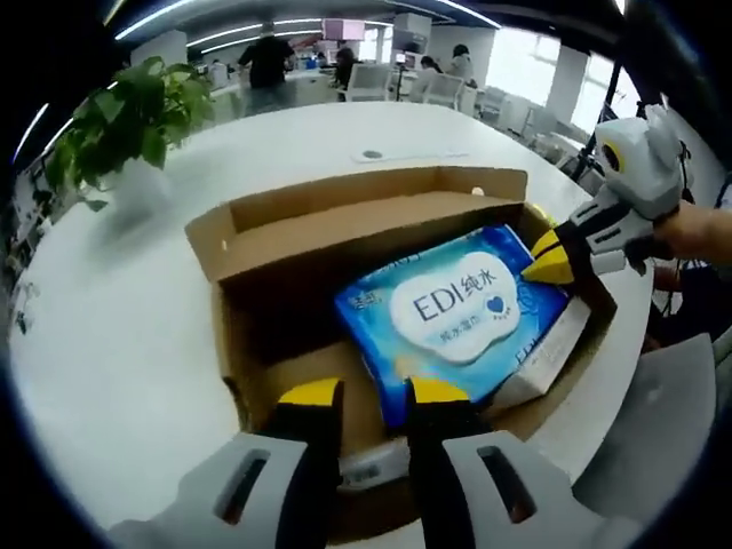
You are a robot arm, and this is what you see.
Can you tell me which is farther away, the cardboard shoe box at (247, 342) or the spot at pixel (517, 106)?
the spot at pixel (517, 106)
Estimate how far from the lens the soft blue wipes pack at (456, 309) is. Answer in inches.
approx. 6.4 inches
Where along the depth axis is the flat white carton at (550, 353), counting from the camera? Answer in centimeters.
approx. 13.5 centimeters
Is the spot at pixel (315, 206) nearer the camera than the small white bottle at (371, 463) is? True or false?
false
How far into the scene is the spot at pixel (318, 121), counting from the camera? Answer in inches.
approx. 23.7 inches
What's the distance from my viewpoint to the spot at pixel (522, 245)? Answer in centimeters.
approx. 19.1 centimeters
